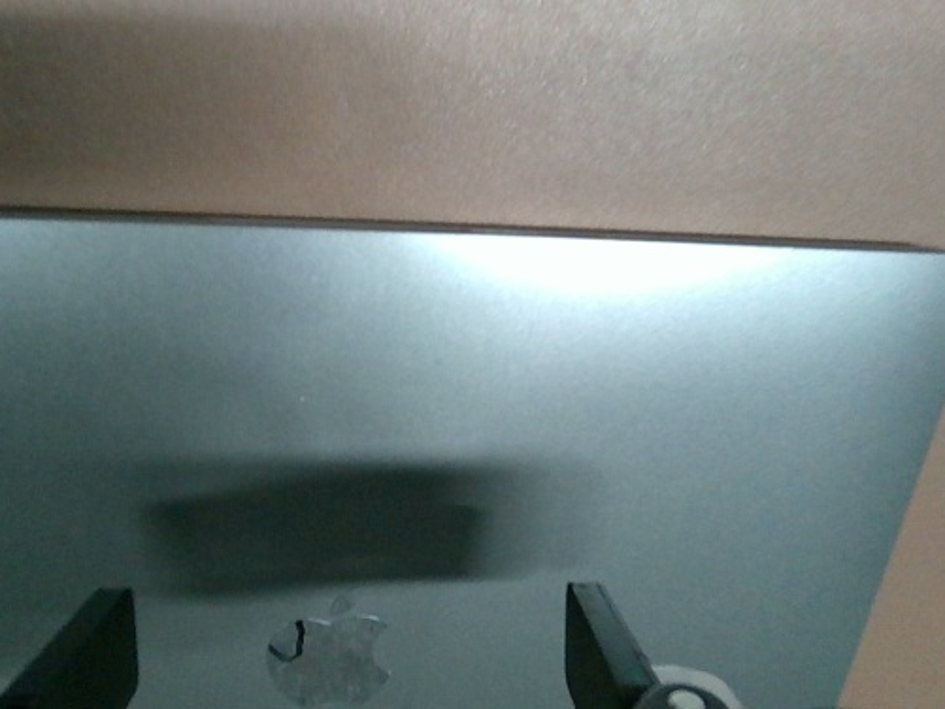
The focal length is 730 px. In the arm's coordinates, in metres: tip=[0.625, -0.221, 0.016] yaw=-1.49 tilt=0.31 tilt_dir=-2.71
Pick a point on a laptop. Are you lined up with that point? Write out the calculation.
Laptop: pixel (349, 447)
Where the gripper would land: (350, 560)
Error right in the image ≈ 0.002 m
Error up in the image ≈ 0.031 m
Image right, in the arm's axes = (cos(yaw), sin(yaw)) = (cos(-1.49), sin(-1.49)) = (0.081, -0.997)
Image up, in the arm's axes = (-sin(yaw), cos(yaw)) = (0.997, 0.081)
Move = error right × image right + error up × image up = 0.002 × (0.081, -0.997) + 0.031 × (0.997, 0.081) = (0.031, 0.001) m
Target = tip + move = (0.625, -0.221) + (0.031, 0.001) = (0.656, -0.220) m
Distance to move = √(0.031² + 0.001²) = 0.031 m
Lined up (within 0.02 m)? 0.031 ≥ 0.02, so no
